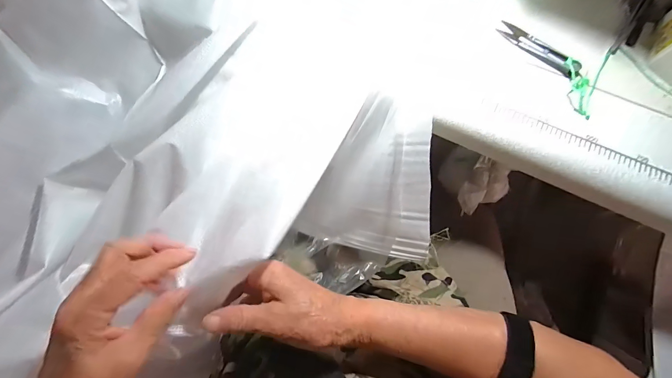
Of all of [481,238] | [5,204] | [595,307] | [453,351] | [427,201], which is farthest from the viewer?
[595,307]

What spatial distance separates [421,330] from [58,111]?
0.487 metres

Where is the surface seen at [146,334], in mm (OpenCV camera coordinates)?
(-135, 103, 221)

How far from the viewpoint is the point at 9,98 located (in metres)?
0.358

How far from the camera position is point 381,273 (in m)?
0.526

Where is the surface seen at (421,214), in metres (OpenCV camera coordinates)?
(0.091, 0.027, 0.334)

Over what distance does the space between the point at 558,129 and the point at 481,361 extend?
0.241 meters

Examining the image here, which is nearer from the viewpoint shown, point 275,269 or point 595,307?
point 275,269

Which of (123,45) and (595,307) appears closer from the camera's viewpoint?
(123,45)

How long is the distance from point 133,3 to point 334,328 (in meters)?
0.410

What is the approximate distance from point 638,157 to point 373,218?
272mm

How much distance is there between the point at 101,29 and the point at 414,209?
41.9cm

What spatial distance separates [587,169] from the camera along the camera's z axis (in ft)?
1.035

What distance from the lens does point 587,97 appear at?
330mm

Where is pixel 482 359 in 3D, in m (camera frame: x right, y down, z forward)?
(0.115, 0.134, 0.245)

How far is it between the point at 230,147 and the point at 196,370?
35.0 cm

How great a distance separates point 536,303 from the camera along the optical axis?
81.0 cm

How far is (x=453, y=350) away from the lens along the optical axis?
0.252m

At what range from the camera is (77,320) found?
0.197 m

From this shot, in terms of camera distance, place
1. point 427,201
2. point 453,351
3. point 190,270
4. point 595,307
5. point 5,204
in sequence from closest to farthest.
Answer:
point 453,351
point 190,270
point 427,201
point 5,204
point 595,307

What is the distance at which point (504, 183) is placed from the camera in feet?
1.615

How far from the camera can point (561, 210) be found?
2.591 feet
